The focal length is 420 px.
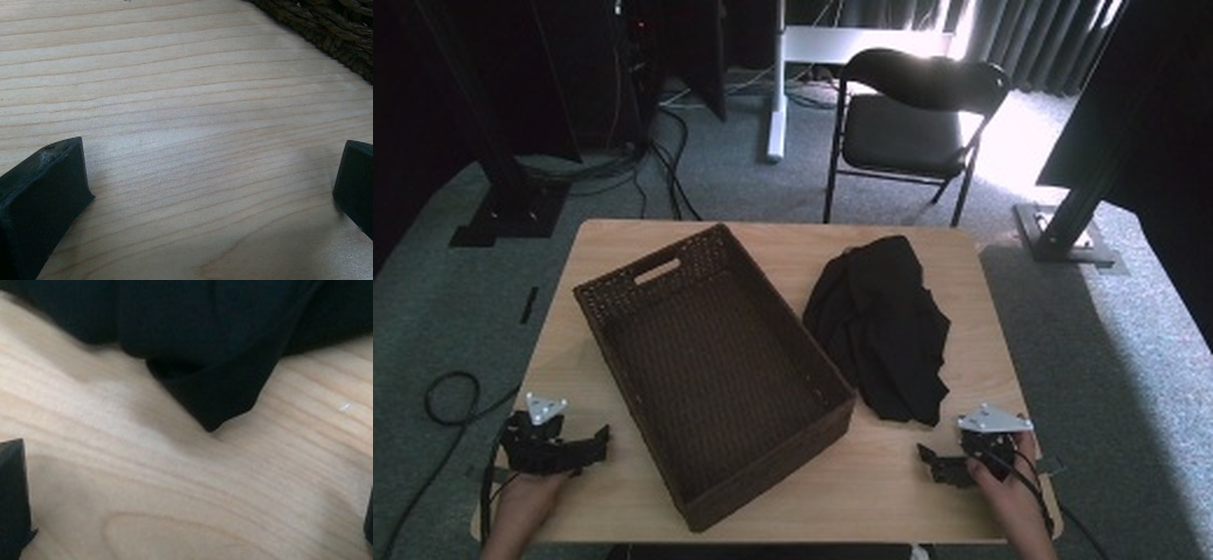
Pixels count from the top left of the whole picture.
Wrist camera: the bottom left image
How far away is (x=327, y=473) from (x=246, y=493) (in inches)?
0.87

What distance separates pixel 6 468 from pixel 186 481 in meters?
0.047

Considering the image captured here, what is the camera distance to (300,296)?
4.45 inches

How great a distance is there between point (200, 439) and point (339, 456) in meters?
0.037

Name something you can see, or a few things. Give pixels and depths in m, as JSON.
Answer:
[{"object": "cloth", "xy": [211, 404], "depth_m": 0.108}]

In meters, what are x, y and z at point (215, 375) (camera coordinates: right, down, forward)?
(0.007, -0.011, 0.104)

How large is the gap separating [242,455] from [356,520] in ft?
0.105

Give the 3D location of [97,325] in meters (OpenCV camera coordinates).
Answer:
(-0.025, -0.026, 0.118)

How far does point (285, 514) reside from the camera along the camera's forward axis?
0.105m

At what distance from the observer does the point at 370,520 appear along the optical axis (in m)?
0.102

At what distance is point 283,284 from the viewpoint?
113 millimetres

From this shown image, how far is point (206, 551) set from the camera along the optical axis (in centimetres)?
9.9

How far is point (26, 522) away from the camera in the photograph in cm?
9.4

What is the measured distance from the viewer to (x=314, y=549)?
10.1cm

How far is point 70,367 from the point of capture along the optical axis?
0.124 metres
